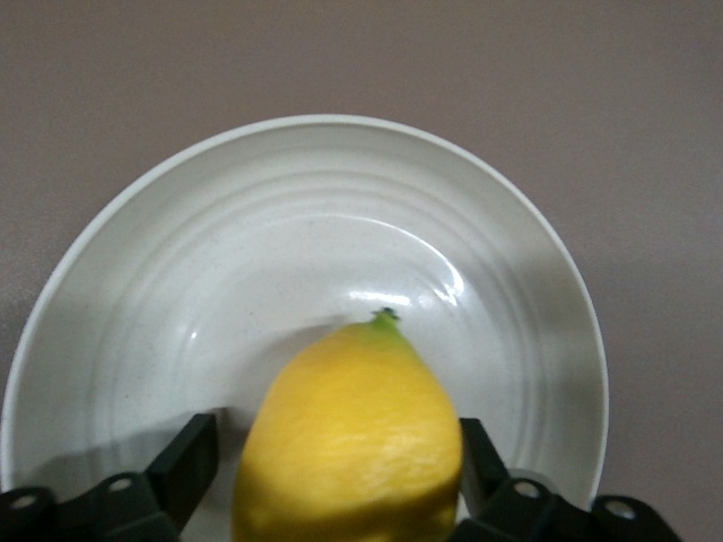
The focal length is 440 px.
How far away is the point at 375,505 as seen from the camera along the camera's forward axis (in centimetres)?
10.6

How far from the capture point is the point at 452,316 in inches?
6.73

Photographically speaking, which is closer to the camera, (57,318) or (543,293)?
(57,318)

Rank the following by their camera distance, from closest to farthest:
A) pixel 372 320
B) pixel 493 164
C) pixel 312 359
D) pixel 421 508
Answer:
pixel 421 508 → pixel 312 359 → pixel 372 320 → pixel 493 164

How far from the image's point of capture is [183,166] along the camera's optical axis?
13.2cm

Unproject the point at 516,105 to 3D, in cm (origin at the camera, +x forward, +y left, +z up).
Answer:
(19.3, -6.7, 7.6)

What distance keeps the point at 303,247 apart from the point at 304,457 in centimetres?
7.4

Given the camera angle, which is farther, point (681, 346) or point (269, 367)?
point (681, 346)

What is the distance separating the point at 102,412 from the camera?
135mm

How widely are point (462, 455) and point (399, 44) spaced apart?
0.159 m

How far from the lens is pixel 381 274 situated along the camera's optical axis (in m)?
0.165

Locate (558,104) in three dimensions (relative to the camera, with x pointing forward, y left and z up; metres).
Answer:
(0.199, -0.089, 0.079)

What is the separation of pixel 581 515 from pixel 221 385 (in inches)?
4.40

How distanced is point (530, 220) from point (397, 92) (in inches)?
2.97

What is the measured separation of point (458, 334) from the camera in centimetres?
17.1

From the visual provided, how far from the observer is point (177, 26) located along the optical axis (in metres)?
0.159

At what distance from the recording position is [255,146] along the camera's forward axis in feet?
0.460
